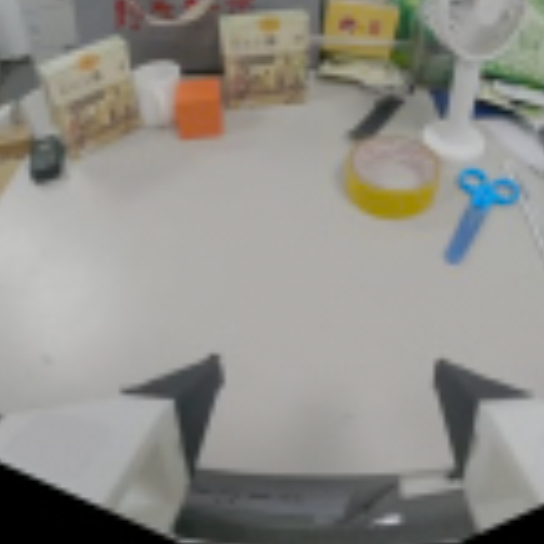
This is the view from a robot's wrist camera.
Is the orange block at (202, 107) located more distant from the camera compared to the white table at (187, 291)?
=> yep
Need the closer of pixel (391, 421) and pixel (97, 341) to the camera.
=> pixel (391, 421)
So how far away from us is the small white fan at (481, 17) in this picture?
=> about 0.297 m
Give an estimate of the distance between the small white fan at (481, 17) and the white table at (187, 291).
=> about 0.338 m
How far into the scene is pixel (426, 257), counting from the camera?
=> about 0.335 m
